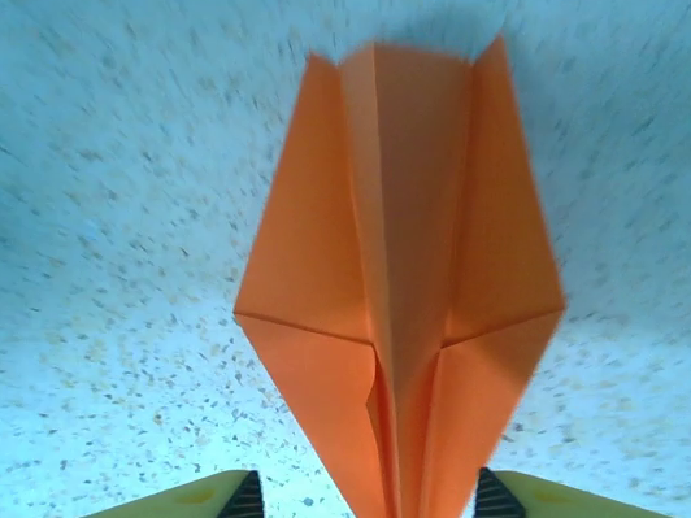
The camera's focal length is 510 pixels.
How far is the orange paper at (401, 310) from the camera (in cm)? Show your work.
Real span ≈ 10.0 cm
Opposite edges: (248, 264), (542, 352)
Span in pixels = √((542 − 248)² + (352 − 264)²) = 307 px
Distance from the camera = focal length × real span ÷ span in pixels = 510 × 10.0 ÷ 307 = 16.6 cm
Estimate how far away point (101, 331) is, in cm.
20.5
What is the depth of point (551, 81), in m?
0.179
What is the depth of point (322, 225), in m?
0.177
